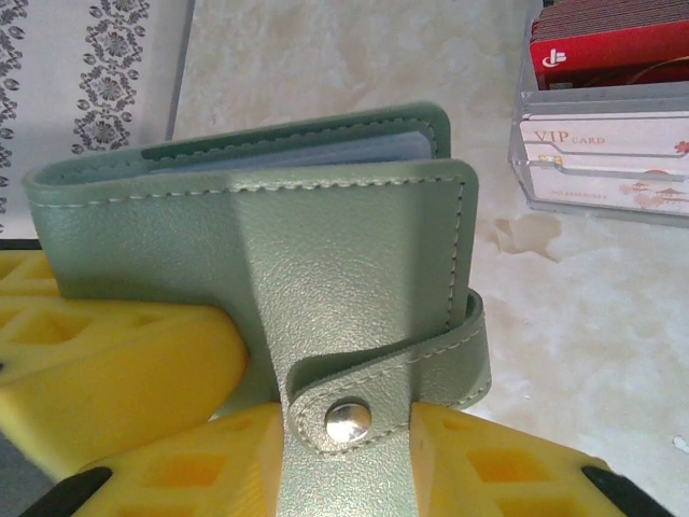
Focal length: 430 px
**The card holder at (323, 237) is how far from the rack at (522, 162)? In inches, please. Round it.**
About 7 in.

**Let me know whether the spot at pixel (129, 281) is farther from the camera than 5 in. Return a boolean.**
False

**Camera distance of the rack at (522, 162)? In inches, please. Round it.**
About 9 in.

